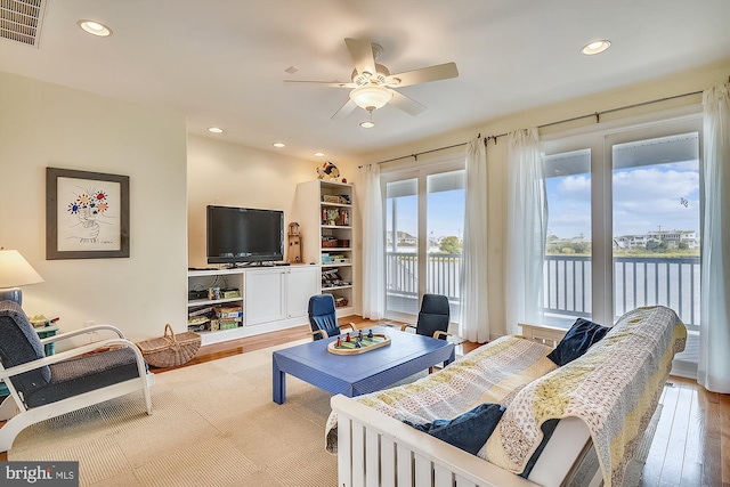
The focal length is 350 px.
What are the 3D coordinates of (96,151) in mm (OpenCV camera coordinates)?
(-2665, -917, 3484)

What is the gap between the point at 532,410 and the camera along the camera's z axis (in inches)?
39.3

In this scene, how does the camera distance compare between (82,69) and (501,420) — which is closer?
(501,420)

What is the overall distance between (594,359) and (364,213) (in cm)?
464

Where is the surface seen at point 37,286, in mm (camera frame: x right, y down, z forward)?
(-2961, 391, 3172)

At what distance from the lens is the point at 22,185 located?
10.2 feet

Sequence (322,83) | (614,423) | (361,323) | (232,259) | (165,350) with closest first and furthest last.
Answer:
(614,423), (322,83), (165,350), (232,259), (361,323)

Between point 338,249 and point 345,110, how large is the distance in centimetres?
328

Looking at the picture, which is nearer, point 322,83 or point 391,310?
point 322,83

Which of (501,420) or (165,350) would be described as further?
(165,350)

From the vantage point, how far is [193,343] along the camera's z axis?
147 inches

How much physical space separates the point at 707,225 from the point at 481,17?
2.58 m

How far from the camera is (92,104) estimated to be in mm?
3447

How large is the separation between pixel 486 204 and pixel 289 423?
3.31 metres

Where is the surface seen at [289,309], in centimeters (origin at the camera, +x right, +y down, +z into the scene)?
(-113, 99, 524)

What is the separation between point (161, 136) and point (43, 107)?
0.96 m

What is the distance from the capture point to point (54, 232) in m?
3.23

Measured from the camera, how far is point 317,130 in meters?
4.57

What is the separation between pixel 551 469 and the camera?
945 mm

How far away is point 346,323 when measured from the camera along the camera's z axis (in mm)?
5551

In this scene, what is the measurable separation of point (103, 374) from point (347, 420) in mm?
2050

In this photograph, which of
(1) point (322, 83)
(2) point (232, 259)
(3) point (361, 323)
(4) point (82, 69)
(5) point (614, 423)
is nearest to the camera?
(5) point (614, 423)

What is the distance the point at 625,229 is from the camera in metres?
3.51
